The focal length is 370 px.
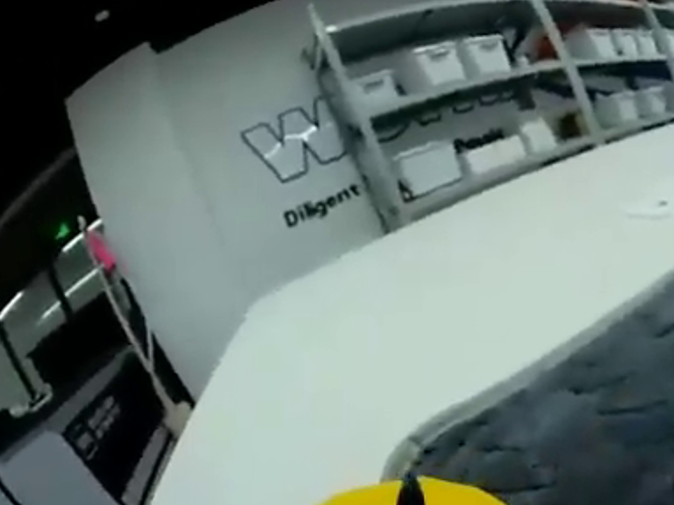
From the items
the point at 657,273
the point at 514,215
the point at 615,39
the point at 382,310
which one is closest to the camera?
the point at 657,273

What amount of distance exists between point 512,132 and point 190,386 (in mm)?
2998

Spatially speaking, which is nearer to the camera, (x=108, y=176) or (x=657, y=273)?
(x=657, y=273)

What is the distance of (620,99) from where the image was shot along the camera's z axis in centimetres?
219.4

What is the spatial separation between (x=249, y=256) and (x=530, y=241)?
2262 mm

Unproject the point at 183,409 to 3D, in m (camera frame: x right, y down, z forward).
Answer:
(-1.070, 0.987, 2.212)

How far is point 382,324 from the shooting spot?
12.32 inches

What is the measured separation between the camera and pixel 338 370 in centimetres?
26.6

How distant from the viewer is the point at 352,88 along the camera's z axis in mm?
1841

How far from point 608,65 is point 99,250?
428.4 cm

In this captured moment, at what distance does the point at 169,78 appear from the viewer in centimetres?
230.0

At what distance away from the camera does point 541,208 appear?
45.2 cm

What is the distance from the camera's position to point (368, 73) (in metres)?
2.44

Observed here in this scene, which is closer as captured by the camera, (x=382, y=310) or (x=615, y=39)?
(x=382, y=310)

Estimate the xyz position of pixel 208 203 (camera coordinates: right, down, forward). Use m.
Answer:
(-0.859, -0.346, 2.387)

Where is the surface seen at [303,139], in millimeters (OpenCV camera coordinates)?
(-245, -772, 2486)

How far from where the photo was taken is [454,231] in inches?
21.68

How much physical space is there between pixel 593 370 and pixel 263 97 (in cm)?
265.3

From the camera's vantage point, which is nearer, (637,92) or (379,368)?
(379,368)

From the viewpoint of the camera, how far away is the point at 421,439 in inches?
5.42

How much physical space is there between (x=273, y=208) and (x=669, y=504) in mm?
2514

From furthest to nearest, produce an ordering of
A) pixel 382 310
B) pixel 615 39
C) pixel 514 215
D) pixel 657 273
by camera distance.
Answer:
1. pixel 615 39
2. pixel 514 215
3. pixel 382 310
4. pixel 657 273

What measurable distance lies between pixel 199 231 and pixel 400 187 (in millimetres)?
1274
